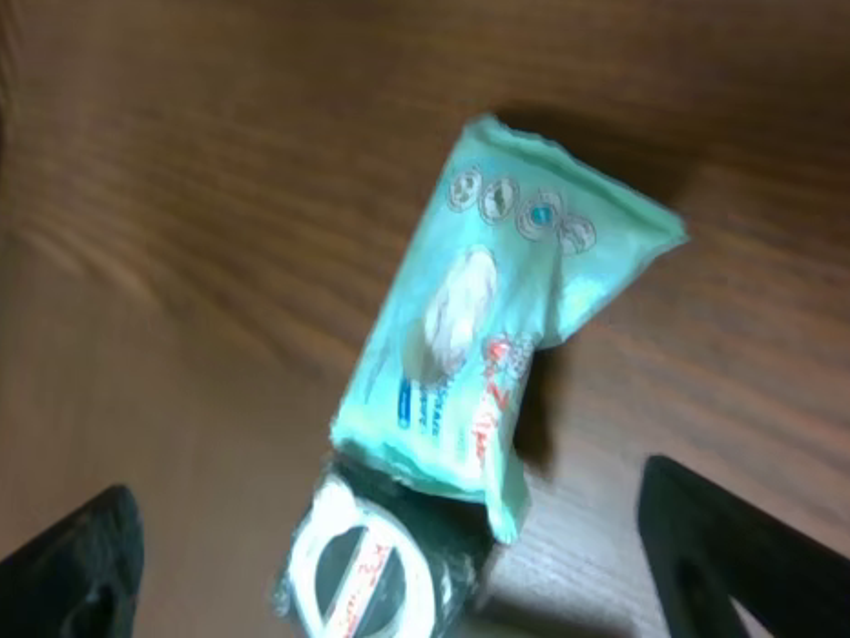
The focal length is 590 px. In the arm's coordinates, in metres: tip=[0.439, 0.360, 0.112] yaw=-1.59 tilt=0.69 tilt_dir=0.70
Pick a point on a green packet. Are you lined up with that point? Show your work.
Green packet: at (537, 237)
Going straight down, the gripper lands at: (510, 451)
Error right in the image ≈ 0.009 m
Error up in the image ≈ 0.059 m
Image right, in the arm's axes = (cos(yaw), sin(yaw)) = (cos(-1.59), sin(-1.59)) = (-0.019, -1.000)
Image up, in the arm's axes = (-sin(yaw), cos(yaw)) = (1.000, -0.019)
Move = error right · image right + error up · image up = 0.009 · (-0.019, -1.000) + 0.059 · (1.000, -0.019) = (0.059, -0.010) m
Target = tip + move = (0.439, 0.360) + (0.059, -0.010) = (0.498, 0.350) m
Distance to move = √(0.059² + (-0.010)²) = 0.060 m
Lined up (within 0.02 m)? 0.060 ≥ 0.02, so no
